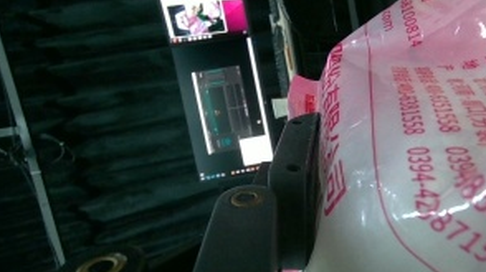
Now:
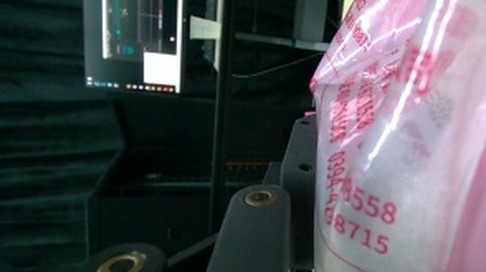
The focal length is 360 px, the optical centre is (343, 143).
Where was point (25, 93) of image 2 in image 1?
[156, 198]
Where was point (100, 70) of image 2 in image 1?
[208, 164]
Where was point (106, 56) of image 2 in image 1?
[211, 152]
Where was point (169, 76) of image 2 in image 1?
[263, 155]
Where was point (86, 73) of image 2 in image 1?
[198, 170]
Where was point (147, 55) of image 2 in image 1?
[242, 141]
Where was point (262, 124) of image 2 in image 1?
hidden
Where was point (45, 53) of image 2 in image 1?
[164, 161]
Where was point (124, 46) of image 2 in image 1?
[223, 139]
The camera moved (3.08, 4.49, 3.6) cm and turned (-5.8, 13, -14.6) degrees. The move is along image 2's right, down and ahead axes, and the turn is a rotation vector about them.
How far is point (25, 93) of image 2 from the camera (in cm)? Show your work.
Match in image 1: (156, 198)
Lens distortion: small
With the camera's turn undone = (156, 198) rotated by (5.8, -13, 14.6) degrees = (33, 99)
Parallax in x = 33 - 25 = 8 px, too small to triangulate
Depth by eye ~ 246.4 cm
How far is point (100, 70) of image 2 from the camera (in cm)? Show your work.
Match in image 1: (208, 164)
Lens distortion: small
With the camera's turn undone = (208, 164) rotated by (5.8, -13, 14.6) degrees = (108, 78)
Parallax in x = 108 - 100 = 8 px, too small to triangulate
Depth by eye ~ 204.1 cm
